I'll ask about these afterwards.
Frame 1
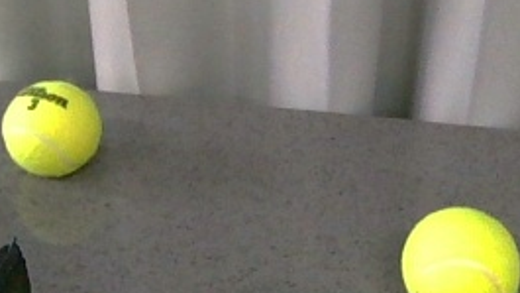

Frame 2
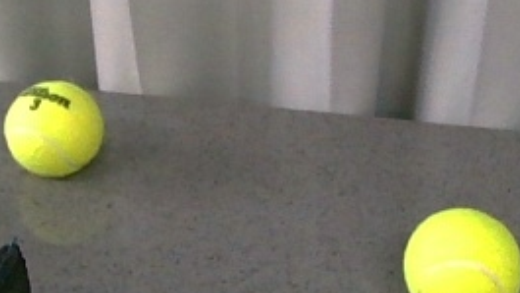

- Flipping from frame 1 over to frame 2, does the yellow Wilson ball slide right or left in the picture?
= left
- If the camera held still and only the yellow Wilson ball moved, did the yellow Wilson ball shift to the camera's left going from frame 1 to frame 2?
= yes
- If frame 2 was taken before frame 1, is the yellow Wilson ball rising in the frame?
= no
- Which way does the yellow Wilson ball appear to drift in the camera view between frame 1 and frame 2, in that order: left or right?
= left
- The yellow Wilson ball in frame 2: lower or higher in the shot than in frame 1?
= higher
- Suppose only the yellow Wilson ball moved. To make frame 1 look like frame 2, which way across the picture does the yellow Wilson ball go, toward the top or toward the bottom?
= toward the top
